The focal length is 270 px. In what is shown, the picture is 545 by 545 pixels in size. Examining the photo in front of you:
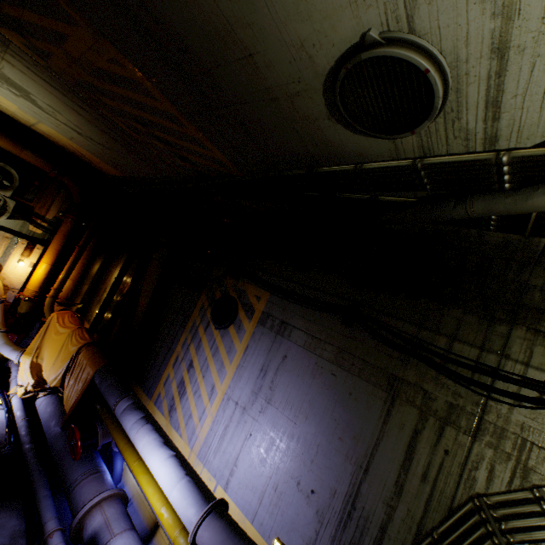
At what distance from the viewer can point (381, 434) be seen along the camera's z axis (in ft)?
13.0

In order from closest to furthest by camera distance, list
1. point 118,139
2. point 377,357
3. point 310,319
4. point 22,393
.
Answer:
point 377,357, point 310,319, point 118,139, point 22,393

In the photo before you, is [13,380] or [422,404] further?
[13,380]

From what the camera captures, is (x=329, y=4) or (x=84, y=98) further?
(x=84, y=98)

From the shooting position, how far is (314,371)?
4832 mm

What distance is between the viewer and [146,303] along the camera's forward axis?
8477mm

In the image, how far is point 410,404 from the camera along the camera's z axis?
12.8 feet

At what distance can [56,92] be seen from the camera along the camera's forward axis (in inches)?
186

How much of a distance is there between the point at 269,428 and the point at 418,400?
2575mm

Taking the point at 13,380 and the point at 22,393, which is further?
the point at 13,380

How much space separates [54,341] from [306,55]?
9.63 metres

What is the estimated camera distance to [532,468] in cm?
308

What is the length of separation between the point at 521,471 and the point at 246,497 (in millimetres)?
4005

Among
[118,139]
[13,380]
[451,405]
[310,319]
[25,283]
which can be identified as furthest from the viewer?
[25,283]

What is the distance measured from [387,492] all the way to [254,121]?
5060 mm

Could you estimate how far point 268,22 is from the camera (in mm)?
1940

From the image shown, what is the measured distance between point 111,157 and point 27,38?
3.87 m

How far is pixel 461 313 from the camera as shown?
3.95m

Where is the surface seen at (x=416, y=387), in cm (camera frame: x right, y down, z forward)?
(208, 166, 393)

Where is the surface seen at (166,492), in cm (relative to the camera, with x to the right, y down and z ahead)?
(-163, 339, 420)

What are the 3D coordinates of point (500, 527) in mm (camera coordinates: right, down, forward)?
(2506, 2806, 2998)

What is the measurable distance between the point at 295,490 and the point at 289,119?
17.3ft

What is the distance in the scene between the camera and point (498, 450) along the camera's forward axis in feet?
10.7
